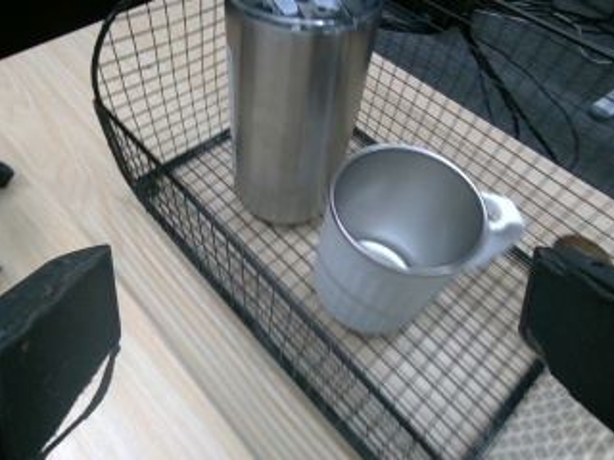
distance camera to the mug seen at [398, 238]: 0.323 metres
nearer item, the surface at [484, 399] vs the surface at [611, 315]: the surface at [611, 315]
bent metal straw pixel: not in view
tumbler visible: yes
